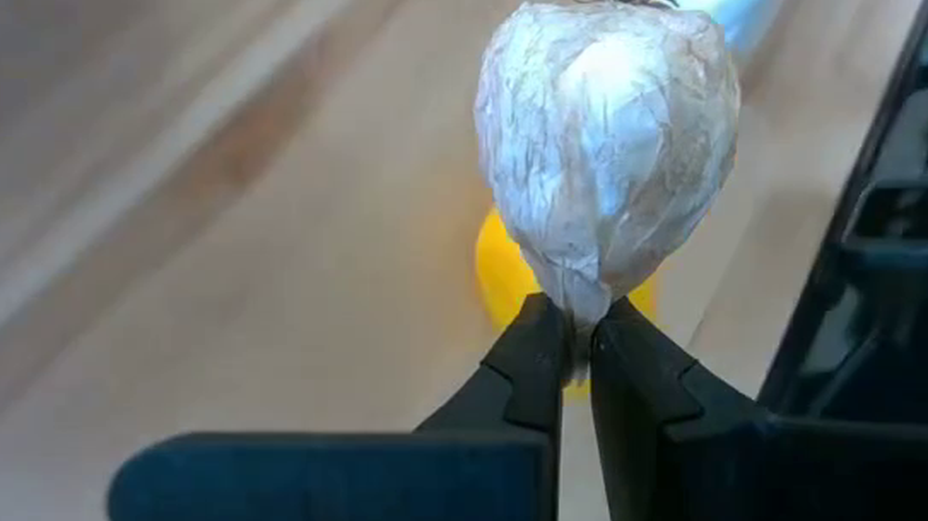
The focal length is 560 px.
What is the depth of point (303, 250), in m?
0.156
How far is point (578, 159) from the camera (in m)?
0.083
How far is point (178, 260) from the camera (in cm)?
13.9
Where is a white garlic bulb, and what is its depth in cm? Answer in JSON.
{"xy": [609, 87], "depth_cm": 8.0}
